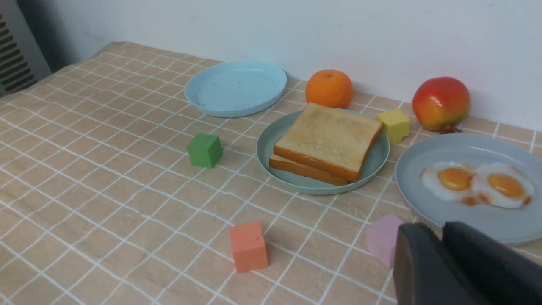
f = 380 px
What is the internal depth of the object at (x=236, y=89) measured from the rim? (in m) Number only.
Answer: 0.02
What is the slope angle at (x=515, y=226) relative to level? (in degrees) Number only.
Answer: 3
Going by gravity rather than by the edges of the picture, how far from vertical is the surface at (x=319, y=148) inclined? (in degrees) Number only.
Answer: 84
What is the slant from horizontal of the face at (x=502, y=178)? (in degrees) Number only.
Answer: 7
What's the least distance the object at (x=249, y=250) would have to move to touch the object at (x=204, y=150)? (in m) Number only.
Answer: 0.15
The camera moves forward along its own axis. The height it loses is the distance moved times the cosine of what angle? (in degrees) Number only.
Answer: 52
